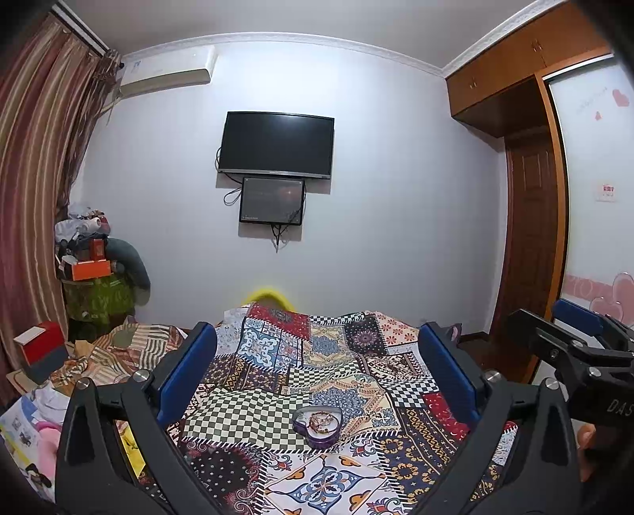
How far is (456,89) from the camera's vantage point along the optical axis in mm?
1483

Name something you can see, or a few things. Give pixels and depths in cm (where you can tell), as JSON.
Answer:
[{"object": "TV", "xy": [276, 145], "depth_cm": 142.5}, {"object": "patchwork bedspread", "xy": [337, 357], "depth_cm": 75.4}, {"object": "red box", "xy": [40, 347]}, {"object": "small purple heart-shaped jewelry box", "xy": [317, 426], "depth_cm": 37.9}, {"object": "striped curtain", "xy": [36, 178]}, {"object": "wardrobe", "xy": [594, 231]}]

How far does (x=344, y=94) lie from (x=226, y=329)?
5.561ft

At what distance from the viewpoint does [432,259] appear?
5.765 feet

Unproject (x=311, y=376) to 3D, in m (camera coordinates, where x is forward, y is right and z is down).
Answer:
(0.642, -0.020, 0.350)

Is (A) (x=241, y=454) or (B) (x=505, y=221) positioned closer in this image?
(A) (x=241, y=454)

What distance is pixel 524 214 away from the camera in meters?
1.523

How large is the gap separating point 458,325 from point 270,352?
1.556 meters

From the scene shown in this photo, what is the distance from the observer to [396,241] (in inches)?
66.54

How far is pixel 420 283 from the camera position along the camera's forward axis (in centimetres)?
176.5

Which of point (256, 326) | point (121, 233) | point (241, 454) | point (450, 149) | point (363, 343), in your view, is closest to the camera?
point (241, 454)

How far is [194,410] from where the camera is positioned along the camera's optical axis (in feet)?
1.318

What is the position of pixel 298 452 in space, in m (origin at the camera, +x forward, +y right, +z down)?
(0.327, -0.035, 0.351)

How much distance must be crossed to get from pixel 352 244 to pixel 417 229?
52.5cm

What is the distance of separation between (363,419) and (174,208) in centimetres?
162.2

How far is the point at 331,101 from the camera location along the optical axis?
1503 millimetres

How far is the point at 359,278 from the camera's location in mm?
1684

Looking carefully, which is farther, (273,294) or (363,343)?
(273,294)
